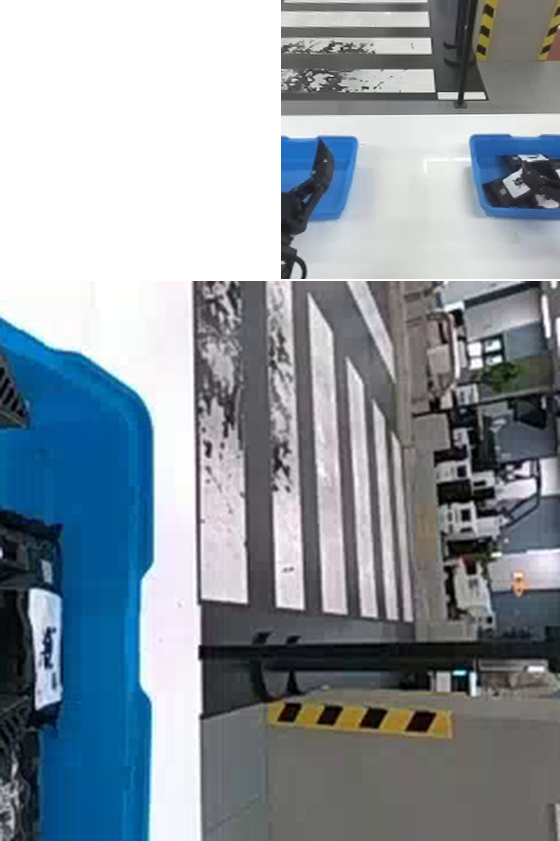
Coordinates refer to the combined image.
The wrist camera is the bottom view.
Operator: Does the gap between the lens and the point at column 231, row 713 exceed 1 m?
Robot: yes
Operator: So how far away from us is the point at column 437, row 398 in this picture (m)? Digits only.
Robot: 6.65
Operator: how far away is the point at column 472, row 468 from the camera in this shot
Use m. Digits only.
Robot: 6.71
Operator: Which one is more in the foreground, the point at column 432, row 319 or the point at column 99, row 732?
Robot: point at column 99, row 732
